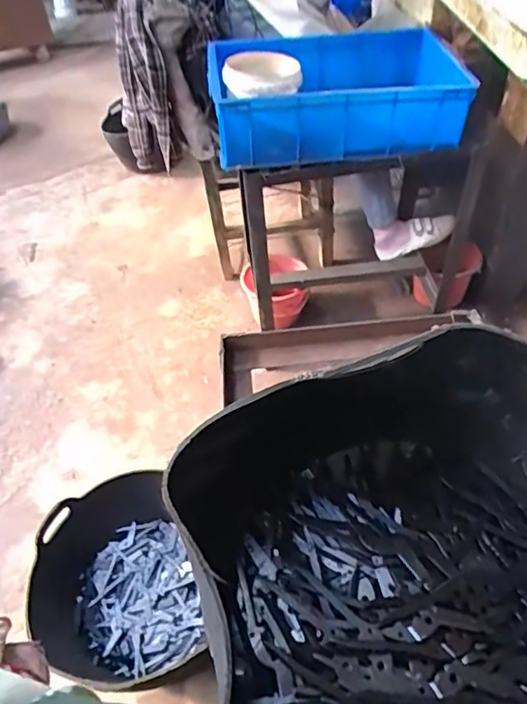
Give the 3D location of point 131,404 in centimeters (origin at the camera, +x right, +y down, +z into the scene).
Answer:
(-40.5, 16.2, 163.9)

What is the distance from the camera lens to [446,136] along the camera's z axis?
3.677 feet

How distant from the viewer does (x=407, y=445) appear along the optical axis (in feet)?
2.040

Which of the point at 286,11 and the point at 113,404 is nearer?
the point at 286,11

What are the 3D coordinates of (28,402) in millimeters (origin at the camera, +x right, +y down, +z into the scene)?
(-737, 159, 1672)

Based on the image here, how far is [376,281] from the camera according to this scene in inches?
68.44

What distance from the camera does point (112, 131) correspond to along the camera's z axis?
8.404ft

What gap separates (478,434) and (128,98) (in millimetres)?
1336

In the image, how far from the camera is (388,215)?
1.623 m

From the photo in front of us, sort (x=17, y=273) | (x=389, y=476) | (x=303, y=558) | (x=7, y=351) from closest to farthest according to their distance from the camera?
(x=303, y=558) → (x=389, y=476) → (x=7, y=351) → (x=17, y=273)

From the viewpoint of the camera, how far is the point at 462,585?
465 mm

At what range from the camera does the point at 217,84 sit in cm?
107.1

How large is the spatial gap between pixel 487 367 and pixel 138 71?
48.80 inches

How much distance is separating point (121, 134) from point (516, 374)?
8.483 ft

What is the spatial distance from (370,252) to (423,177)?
1.064 feet

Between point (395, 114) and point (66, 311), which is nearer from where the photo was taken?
point (395, 114)

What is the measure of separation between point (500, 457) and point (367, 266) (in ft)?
3.896

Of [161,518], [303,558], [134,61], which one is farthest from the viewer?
[134,61]

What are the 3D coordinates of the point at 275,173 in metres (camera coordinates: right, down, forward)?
(0.026, -0.385, 1.154)

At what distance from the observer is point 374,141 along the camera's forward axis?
1108 millimetres

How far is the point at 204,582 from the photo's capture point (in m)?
0.405

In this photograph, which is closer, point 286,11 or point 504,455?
point 504,455

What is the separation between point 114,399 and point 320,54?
3.653 feet
